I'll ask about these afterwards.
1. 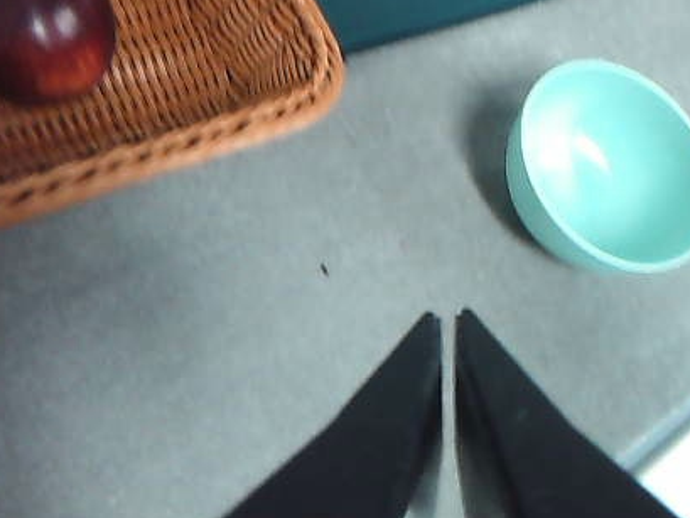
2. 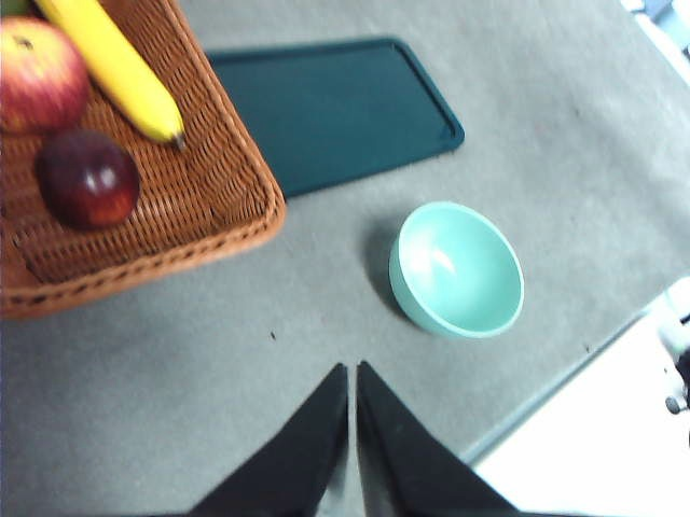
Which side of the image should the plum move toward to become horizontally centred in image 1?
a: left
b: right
b
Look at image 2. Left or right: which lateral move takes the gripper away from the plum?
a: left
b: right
b
